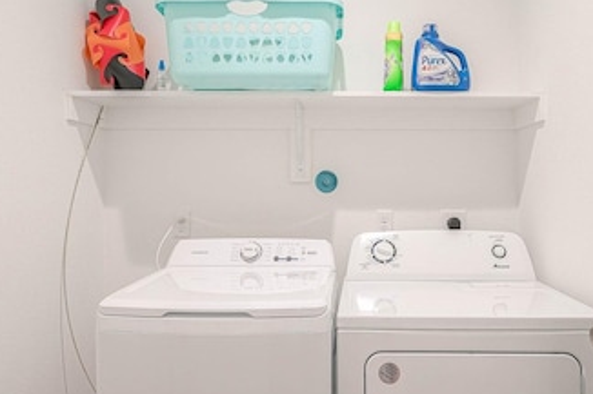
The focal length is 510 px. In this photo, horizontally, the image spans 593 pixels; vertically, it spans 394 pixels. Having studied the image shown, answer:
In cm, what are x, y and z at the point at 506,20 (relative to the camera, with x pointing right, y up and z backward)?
(92, 77, -216)

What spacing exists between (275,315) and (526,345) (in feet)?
2.23

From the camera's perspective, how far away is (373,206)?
221 centimetres

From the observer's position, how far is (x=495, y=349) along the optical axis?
1.33 m

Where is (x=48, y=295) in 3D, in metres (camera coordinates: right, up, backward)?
(-0.87, -0.35, -1.88)

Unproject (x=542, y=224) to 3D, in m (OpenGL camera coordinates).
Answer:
(0.94, -0.10, -1.87)

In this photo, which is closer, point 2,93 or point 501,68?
point 2,93

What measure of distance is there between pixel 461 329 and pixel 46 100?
158 cm

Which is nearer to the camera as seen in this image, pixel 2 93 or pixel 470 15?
pixel 2 93

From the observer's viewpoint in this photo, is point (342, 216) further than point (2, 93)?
Yes

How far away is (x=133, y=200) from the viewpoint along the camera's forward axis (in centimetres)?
231

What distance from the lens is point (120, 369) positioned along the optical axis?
1415 mm

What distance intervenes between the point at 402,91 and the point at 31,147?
1.34 meters

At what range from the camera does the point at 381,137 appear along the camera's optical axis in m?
2.19

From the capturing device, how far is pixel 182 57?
1.88 meters

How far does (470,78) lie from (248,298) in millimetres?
1380

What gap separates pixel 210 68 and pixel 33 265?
2.96ft

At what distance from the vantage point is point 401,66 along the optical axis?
6.60 feet

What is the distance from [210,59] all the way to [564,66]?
125 centimetres

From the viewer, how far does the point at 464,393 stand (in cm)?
133

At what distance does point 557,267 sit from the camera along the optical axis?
1764mm
